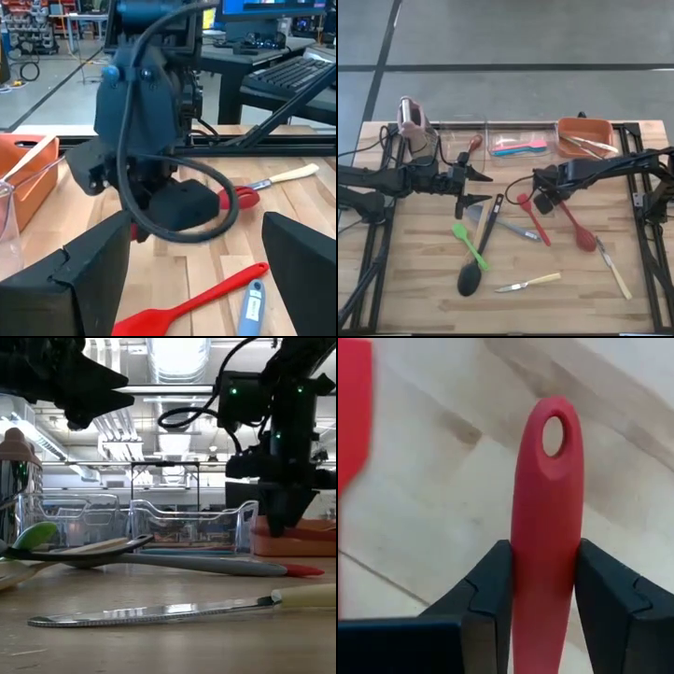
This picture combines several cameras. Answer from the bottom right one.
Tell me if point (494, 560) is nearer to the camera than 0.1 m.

Yes.

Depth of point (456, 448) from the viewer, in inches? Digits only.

5.5

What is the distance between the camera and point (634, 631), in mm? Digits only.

60

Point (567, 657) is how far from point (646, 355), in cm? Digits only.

15.1

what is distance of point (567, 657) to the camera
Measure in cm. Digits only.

15.7

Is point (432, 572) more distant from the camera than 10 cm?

Yes.

